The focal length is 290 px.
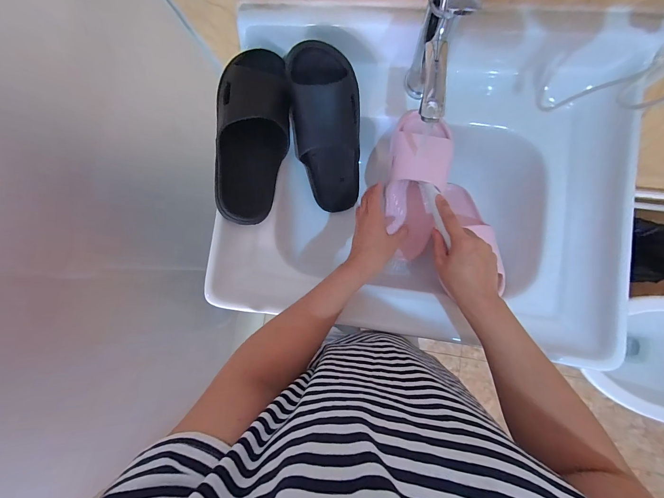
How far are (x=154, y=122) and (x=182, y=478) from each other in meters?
0.59

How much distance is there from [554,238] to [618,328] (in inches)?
5.85

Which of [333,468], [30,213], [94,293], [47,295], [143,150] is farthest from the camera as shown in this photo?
[143,150]

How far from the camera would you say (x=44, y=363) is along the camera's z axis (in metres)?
0.43

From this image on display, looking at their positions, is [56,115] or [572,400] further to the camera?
[56,115]

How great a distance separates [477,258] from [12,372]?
62.9cm

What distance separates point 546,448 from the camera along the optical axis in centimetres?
30.7

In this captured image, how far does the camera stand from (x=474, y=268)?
1.207 feet

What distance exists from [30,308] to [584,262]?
2.589ft

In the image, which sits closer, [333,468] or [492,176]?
[333,468]

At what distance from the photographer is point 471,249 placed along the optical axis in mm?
369

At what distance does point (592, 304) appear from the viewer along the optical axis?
414mm

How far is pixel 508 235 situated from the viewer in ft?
1.79

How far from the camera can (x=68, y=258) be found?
434 mm

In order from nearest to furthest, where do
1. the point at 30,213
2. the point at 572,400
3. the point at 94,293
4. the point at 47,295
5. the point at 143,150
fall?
1. the point at 572,400
2. the point at 30,213
3. the point at 47,295
4. the point at 94,293
5. the point at 143,150

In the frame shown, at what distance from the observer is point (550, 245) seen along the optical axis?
0.47 meters

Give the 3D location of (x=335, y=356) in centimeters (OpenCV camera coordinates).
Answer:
(0.4, 12.8, 34.2)

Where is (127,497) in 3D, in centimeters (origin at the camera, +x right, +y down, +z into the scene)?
(-13.2, 16.0, 18.5)

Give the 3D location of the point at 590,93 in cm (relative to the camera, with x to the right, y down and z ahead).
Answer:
(38.1, -23.0, 42.5)

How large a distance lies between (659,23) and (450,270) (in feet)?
1.40

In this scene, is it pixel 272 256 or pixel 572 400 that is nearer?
pixel 572 400

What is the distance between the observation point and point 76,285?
458 mm

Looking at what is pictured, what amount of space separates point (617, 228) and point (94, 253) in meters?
0.81
